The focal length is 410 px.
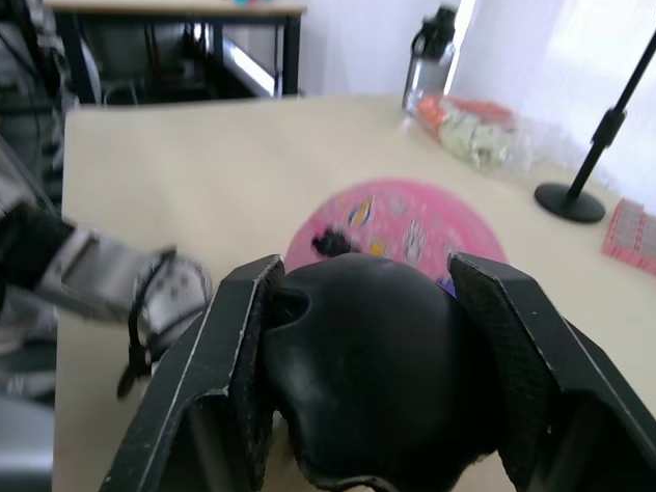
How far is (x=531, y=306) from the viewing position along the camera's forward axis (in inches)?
2.61

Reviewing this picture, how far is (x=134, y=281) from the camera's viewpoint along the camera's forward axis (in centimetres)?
29.7

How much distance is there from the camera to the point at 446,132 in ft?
2.256

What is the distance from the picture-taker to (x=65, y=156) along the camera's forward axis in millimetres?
589

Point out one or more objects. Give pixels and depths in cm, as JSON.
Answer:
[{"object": "black T-handle", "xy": [374, 359], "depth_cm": 6.6}]

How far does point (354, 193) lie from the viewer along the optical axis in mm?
285

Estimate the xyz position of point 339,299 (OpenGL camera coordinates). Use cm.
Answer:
(0.2, -0.9, -7.3)

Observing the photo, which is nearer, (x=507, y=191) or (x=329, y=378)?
(x=329, y=378)

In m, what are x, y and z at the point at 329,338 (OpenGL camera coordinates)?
(0.000, -0.015, -0.068)

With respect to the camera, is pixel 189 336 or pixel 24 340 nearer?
pixel 189 336

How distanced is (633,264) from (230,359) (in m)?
0.599

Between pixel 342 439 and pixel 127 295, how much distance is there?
0.274 meters

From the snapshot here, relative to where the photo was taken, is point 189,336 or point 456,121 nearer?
point 189,336

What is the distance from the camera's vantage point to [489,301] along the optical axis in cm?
7.4

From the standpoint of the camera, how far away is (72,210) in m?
0.491

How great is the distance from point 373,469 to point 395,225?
197 mm

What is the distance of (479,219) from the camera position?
0.274 metres

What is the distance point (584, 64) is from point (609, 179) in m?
0.211
